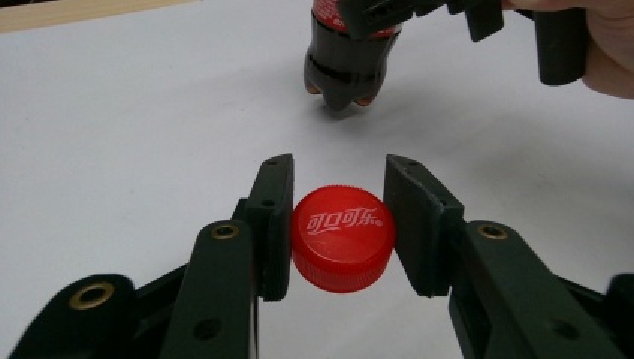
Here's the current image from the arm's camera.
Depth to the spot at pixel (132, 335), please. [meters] Depth: 0.060 meters.
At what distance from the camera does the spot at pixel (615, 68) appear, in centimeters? Roughly 19.7 centimeters from the viewpoint.
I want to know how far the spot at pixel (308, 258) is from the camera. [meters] It's roughly 0.085 meters from the lens.
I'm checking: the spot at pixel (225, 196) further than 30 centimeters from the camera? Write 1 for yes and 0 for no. 0
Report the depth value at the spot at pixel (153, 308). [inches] The camera is 2.6 inches from the spot at pixel (153, 308).
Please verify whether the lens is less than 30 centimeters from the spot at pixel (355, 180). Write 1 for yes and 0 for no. 1
